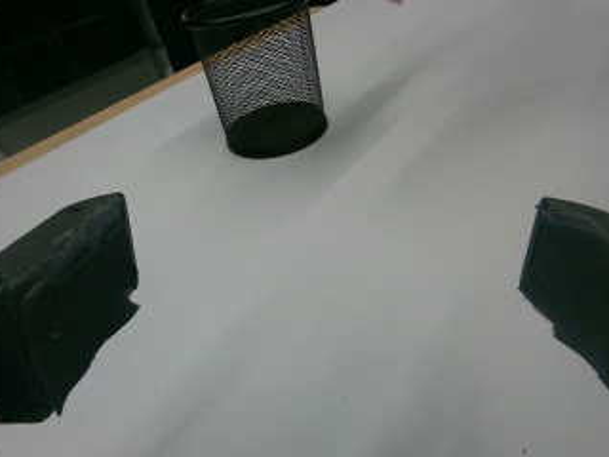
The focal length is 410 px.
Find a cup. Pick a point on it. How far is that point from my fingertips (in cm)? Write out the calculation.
Where the fingertips would meet: at (335, 235), depth ≈ 11.2 cm
Cup: at (252, 33), depth ≈ 25.6 cm
Ahead = object depth - fingertip depth = 25.6 - 11.2 = 14.4 cm
Right of the fingertips ≈ -3.9 cm
Down from the fingertips ≈ -12.3 cm
Straight-line distance = √(ahead² + right² + down²) = √(14.4² + (-3.9)² + (-12.3)²) = 19.3 cm
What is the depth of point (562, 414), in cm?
13.9
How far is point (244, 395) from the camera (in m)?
0.166
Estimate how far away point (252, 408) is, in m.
0.161
